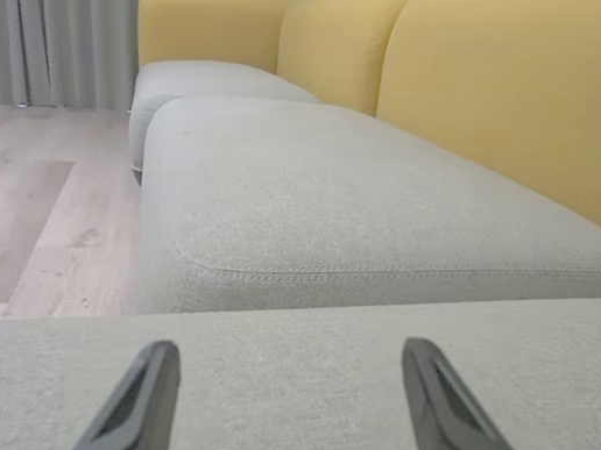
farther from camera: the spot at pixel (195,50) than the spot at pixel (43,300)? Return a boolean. true
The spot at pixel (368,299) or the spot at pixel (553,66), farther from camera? the spot at pixel (553,66)
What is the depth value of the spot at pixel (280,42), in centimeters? about 270.4 cm
